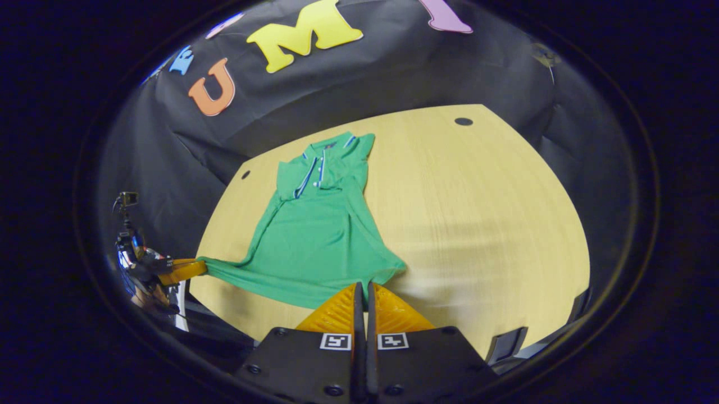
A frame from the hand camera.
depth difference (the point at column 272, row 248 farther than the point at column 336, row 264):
6 centimeters
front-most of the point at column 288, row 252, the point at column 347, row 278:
the point at column 347, row 278
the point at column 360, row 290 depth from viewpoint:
13 centimeters
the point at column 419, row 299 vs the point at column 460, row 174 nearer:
the point at column 419, row 299
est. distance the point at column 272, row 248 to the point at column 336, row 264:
16 centimeters
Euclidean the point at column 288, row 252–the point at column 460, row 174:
37 centimeters
